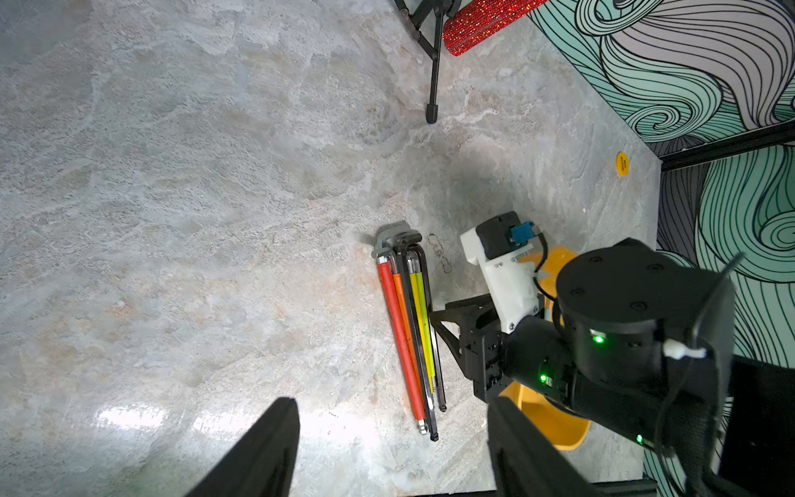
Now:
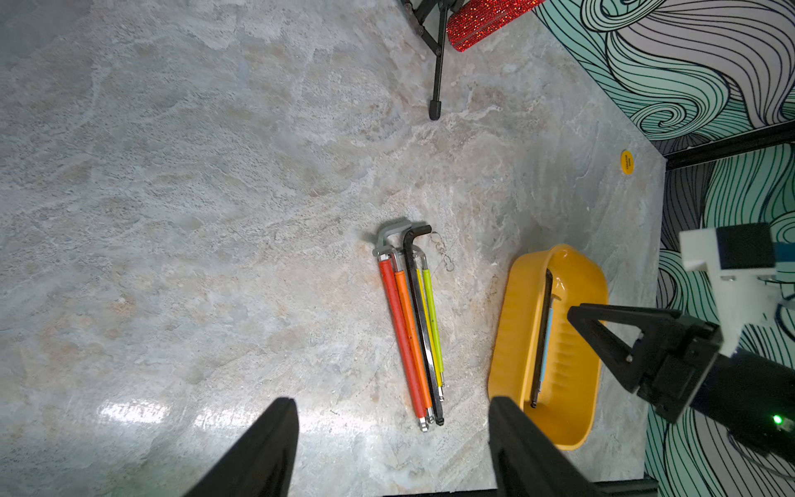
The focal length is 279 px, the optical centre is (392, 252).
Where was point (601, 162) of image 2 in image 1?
[596, 164]
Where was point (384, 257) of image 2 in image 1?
[383, 260]
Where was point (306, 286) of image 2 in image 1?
[304, 288]
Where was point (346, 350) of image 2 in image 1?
[345, 352]
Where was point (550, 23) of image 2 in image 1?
[545, 28]
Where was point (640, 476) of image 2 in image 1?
[639, 476]
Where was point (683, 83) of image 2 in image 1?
[677, 86]
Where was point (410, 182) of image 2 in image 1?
[408, 185]
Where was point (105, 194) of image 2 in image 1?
[104, 198]
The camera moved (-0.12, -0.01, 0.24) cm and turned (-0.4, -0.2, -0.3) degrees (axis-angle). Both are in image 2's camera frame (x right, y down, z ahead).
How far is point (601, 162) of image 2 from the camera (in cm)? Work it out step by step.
In image 1: (596, 164)
Lens distortion: small
Without the rotation = (596, 164) rotated by (0.4, 0.2, 0.3) degrees = (598, 163)
Disparity in x = 598 - 601 = -3 px, too small to triangulate
Depth ≈ 57.1 cm
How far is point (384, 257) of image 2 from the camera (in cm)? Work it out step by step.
In image 1: (383, 260)
Lens distortion: small
Without the rotation = (383, 260) rotated by (0.4, 0.2, 0.3) degrees = (384, 258)
Disparity in y = 258 - 257 = 1 px, too small to triangulate
Depth ≈ 32.0 cm
